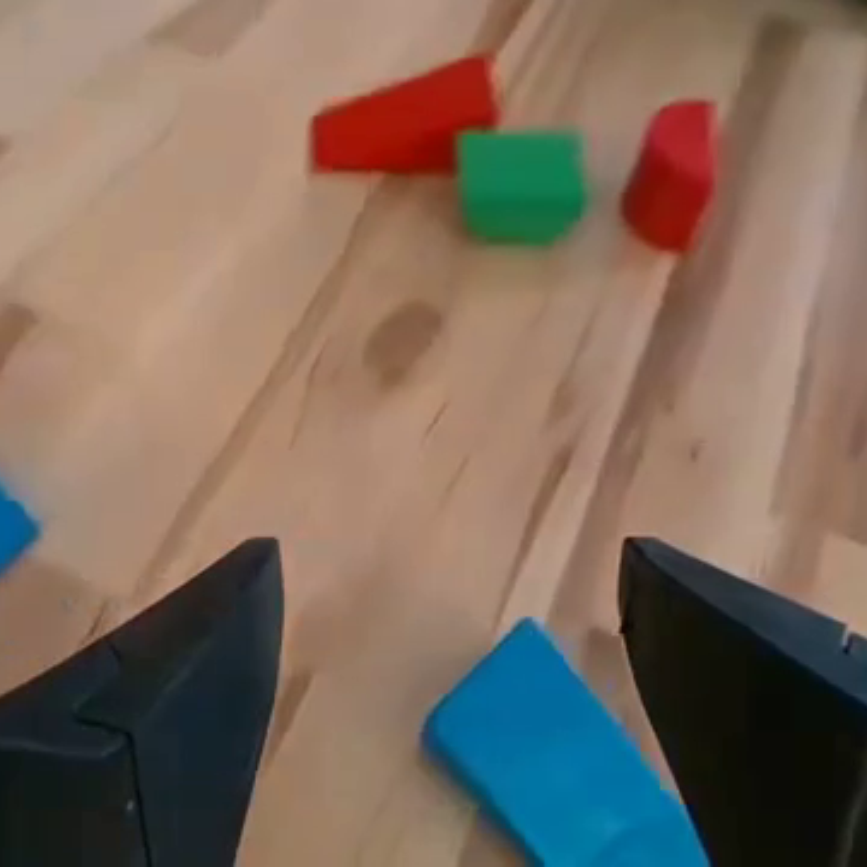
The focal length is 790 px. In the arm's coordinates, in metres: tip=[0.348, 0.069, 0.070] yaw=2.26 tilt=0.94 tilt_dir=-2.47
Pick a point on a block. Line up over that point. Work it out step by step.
Block: at (550, 738)
Spot straight below the gripper: (421, 714)
Gap right in the image: about 0.025 m
Gap up in the image: about -0.009 m
Image right, in the arm's axes = (cos(yaw), sin(yaw)) = (cos(2.26), sin(2.26)) = (-0.636, 0.772)
Image up, in the arm's axes = (-sin(yaw), cos(yaw)) = (-0.772, -0.636)
Move = gap right * image right + gap up * image up = 0.025 * (-0.636, 0.772) + (-0.009) * (-0.772, -0.636) = (-0.009, 0.025) m
Target = tip + move = (0.348, 0.069) + (-0.009, 0.025) = (0.339, 0.094) m
Length of the move = sqrt((-0.009)^2 + 0.025^2) = 0.027 m
Lined up already (within 0.02 m)? 0.027 >= 0.02, so no
